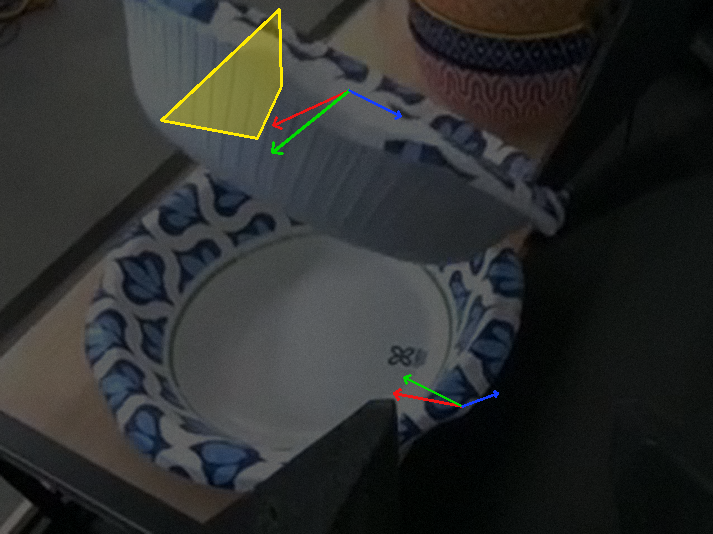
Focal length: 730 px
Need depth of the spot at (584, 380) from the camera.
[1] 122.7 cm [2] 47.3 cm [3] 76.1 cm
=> 2
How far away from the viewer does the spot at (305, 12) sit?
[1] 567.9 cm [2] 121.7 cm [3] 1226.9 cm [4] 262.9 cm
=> 4
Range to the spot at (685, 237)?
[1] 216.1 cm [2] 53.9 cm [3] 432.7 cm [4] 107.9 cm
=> 2
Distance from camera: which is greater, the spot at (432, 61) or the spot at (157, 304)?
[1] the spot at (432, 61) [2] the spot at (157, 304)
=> 1
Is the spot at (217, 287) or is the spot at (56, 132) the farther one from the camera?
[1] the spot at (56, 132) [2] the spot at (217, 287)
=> 1
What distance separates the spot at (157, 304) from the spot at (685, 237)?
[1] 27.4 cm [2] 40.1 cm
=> 2
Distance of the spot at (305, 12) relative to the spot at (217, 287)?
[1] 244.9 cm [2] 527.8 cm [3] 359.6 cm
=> 1
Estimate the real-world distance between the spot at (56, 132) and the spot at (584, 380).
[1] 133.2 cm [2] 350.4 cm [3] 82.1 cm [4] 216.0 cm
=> 4
